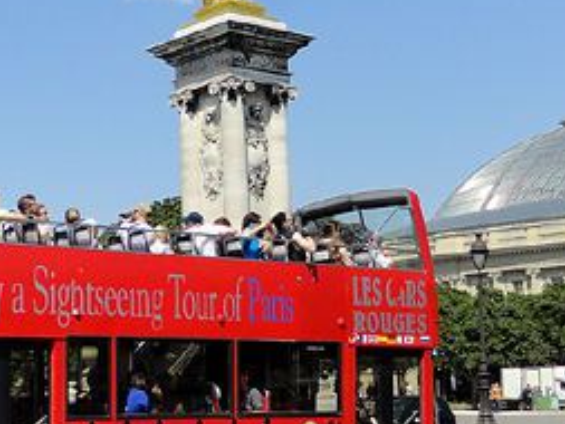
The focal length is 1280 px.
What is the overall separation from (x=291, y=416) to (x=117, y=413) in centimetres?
238

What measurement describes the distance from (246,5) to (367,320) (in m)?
20.8

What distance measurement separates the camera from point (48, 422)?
41.9 feet

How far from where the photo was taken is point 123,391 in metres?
13.4

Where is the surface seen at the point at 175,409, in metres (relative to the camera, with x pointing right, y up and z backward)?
(-1.15, -2.14, -13.76)

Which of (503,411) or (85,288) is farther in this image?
(503,411)

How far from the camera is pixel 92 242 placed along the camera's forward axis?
44.8 ft

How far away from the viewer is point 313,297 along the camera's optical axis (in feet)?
49.5

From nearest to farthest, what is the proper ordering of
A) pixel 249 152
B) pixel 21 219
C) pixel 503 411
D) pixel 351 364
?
pixel 21 219
pixel 351 364
pixel 249 152
pixel 503 411

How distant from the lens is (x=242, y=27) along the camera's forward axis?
34.3m

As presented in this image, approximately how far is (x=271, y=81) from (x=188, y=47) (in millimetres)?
2414

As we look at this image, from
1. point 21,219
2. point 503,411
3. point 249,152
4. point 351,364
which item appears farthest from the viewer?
point 503,411

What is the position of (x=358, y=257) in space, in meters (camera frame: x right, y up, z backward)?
(0.92, -0.57, -16.00)

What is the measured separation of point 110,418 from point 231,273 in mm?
2244

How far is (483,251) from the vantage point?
144 feet

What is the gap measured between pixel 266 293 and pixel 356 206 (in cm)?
239

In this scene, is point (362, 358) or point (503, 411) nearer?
point (362, 358)

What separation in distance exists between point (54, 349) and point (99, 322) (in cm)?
58

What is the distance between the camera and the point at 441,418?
88.9 ft

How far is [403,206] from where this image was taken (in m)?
16.1

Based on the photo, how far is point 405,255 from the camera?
17586 millimetres

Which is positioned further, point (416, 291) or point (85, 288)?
point (416, 291)

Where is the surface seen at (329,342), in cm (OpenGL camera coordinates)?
(55, -154, -1517)
